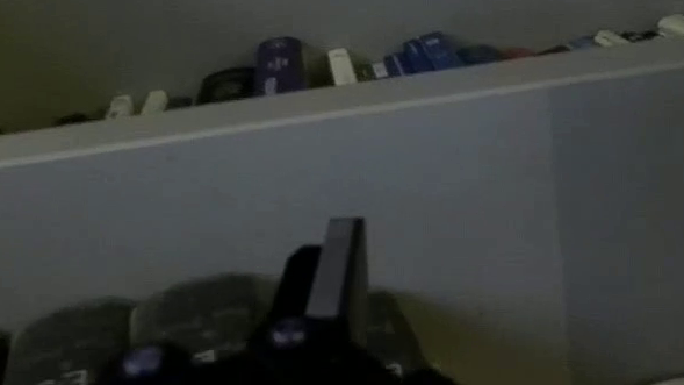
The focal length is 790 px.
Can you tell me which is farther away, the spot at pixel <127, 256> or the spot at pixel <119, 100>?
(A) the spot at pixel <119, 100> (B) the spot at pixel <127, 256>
A
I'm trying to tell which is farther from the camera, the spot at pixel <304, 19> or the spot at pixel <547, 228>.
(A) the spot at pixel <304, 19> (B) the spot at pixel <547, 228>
A
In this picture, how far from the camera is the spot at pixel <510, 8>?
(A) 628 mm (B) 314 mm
A
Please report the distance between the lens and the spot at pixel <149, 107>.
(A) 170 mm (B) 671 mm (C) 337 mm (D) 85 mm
B
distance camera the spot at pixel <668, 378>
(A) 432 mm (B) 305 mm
B
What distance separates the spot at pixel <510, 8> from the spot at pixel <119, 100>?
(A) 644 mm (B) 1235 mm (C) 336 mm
C
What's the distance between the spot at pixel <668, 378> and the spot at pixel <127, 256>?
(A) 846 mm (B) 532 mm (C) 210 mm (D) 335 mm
C
